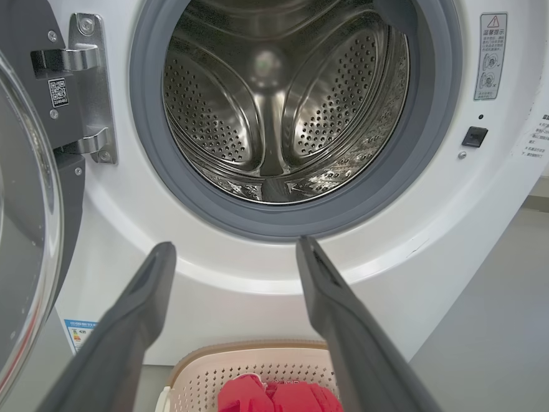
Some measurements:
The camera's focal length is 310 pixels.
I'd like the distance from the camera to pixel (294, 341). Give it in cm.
approx. 46.9 centimetres

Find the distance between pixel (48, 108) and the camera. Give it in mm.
approx. 204 millimetres

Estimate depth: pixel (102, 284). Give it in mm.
approx. 378 millimetres

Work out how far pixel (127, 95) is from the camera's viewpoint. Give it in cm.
approx. 27.0 centimetres

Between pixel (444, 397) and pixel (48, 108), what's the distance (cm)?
approx. 70.8 centimetres

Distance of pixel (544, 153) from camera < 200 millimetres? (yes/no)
no

